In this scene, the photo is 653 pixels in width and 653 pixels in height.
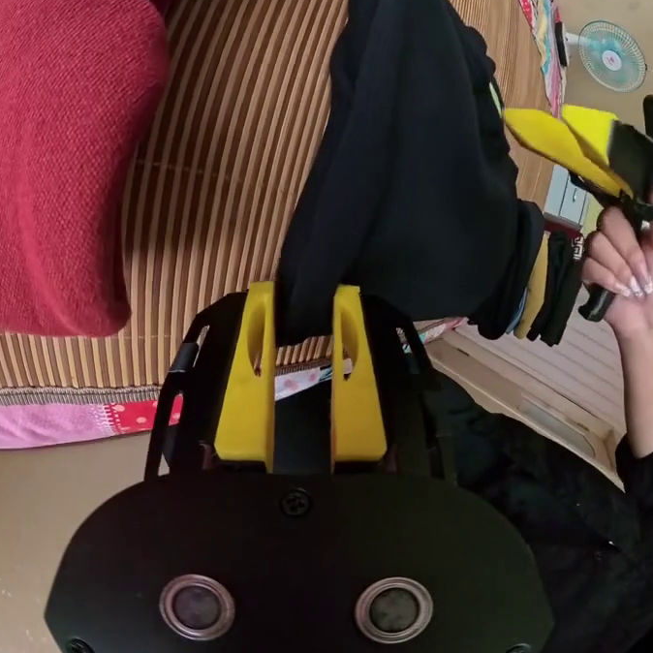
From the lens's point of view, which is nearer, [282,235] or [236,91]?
[236,91]

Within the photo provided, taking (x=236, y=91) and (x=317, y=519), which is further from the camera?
(x=236, y=91)

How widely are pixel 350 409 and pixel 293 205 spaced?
125mm

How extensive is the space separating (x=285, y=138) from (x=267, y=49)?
0.05m

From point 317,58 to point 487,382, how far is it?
2261 millimetres

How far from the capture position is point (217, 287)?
146mm

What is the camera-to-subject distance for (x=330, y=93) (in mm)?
128

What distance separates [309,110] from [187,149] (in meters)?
0.07

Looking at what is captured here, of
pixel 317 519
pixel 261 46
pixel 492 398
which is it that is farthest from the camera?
pixel 492 398

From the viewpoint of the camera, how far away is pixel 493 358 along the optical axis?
2.27 meters

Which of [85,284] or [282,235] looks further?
[282,235]

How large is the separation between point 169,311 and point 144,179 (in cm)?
7.1

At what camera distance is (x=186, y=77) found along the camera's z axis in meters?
0.08

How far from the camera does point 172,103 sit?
82 millimetres

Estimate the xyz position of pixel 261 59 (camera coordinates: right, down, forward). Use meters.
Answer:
(-0.032, -0.133, 0.092)

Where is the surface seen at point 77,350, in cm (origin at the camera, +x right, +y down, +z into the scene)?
(-13.5, 1.8, 11.0)

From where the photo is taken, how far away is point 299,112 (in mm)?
121

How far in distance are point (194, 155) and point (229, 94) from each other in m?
0.04

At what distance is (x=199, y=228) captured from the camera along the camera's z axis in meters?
0.12

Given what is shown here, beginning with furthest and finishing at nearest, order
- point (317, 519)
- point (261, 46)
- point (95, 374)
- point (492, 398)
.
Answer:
point (492, 398), point (95, 374), point (261, 46), point (317, 519)

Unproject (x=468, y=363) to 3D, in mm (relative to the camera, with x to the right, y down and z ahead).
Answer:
(1230, 347, 2202)

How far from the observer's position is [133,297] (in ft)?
0.39

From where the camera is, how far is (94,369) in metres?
0.12
